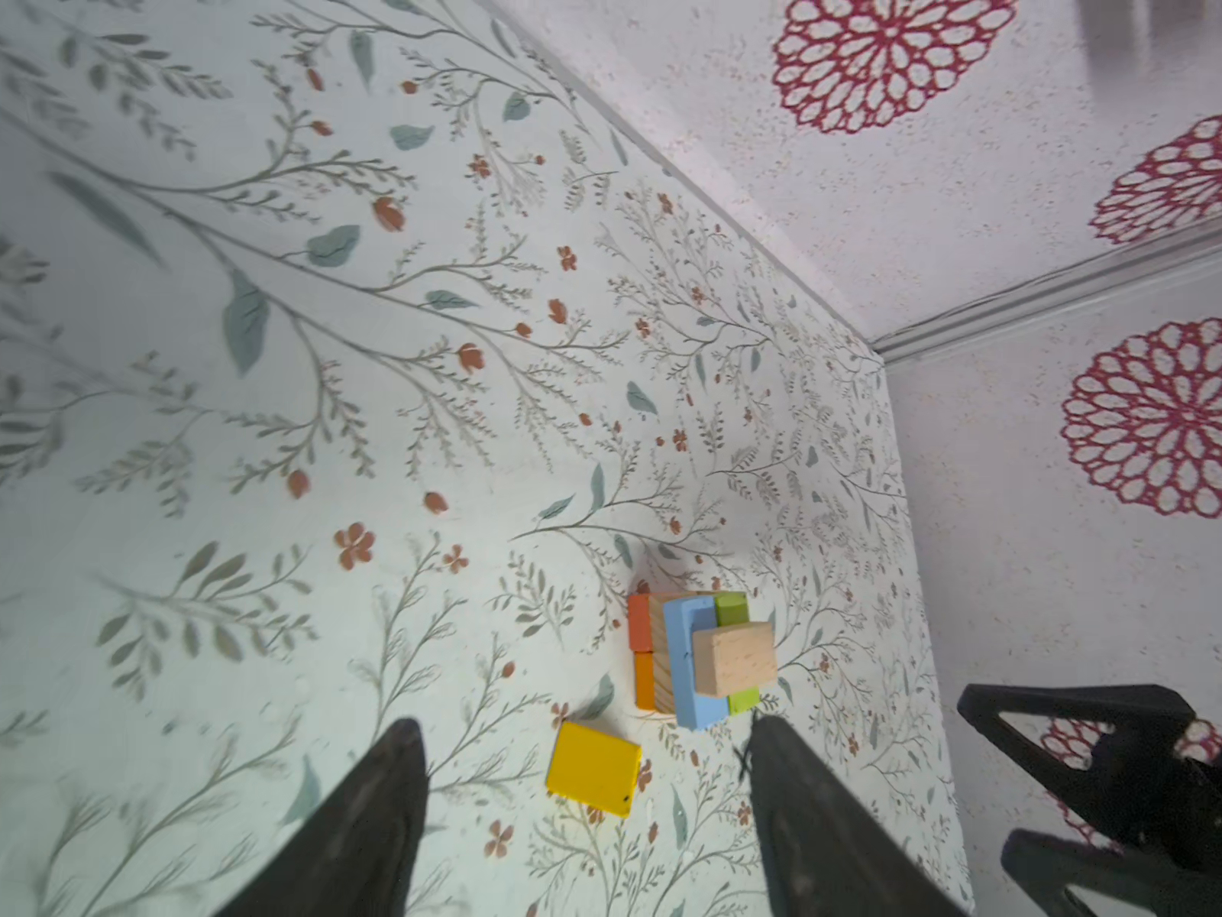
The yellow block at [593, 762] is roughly 4 cm across.
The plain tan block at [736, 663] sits 27 cm from the camera.
